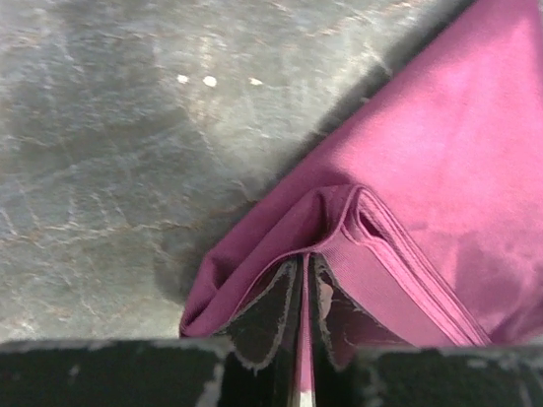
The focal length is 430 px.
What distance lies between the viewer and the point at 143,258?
5.41 inches

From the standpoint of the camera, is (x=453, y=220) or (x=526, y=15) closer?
(x=526, y=15)

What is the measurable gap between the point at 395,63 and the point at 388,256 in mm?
76

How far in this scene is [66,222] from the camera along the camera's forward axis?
123mm

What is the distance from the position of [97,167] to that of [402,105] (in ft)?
0.33

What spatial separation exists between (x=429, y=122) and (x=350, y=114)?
1.34 inches

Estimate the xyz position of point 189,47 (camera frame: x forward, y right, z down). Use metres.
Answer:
(0.114, -0.021, -0.041)

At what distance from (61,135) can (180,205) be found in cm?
3.8

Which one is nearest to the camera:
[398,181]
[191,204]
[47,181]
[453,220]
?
[47,181]

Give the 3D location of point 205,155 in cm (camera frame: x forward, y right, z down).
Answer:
(13.0, -1.9, -1.4)

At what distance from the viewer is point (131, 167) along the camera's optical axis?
12.3cm

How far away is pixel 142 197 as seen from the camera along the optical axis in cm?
12.8

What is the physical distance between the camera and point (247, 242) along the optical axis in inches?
5.71

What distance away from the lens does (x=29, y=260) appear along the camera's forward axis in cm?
12.3

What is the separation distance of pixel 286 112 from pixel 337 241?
52 millimetres

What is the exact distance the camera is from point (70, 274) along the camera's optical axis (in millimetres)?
130

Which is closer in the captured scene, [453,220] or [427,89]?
[427,89]

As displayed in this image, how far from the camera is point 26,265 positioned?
0.405 feet

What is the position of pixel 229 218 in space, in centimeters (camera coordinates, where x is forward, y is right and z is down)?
(14.3, -1.4, 0.5)

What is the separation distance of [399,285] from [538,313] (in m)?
0.14

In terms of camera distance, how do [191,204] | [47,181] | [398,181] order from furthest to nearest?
[398,181]
[191,204]
[47,181]

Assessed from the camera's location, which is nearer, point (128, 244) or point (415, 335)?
point (128, 244)

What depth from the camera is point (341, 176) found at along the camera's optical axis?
0.15 metres
